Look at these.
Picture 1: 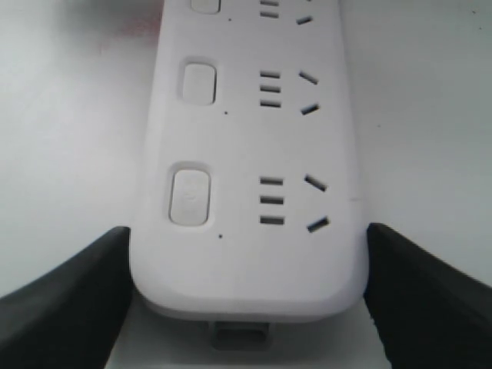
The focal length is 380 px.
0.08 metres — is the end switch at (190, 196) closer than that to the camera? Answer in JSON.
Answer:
{"result": false}
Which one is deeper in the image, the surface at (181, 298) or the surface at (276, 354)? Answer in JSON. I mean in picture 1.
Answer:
{"result": "surface at (276, 354)"}
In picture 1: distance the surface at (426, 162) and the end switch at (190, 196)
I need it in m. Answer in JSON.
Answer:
{"result_m": 0.111}
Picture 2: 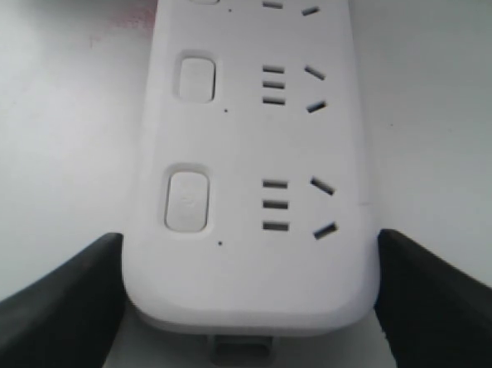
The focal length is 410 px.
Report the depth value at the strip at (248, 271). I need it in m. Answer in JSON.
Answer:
{"result_m": 0.100}
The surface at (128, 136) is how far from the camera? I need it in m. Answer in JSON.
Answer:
{"result_m": 0.149}
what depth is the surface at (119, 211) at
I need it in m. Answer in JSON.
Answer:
{"result_m": 0.138}
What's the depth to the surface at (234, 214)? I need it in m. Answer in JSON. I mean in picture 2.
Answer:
{"result_m": 0.105}
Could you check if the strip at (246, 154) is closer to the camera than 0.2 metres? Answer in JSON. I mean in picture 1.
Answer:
{"result": true}
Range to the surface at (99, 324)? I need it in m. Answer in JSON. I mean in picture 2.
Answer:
{"result_m": 0.103}
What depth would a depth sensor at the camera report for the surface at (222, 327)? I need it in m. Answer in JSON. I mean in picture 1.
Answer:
{"result_m": 0.118}
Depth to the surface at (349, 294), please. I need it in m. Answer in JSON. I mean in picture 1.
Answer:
{"result_m": 0.100}
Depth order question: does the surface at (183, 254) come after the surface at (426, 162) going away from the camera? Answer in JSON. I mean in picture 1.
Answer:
{"result": false}
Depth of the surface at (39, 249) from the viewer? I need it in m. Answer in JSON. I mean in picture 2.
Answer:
{"result_m": 0.129}
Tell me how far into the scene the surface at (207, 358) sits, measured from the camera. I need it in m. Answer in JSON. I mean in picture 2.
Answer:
{"result_m": 0.123}
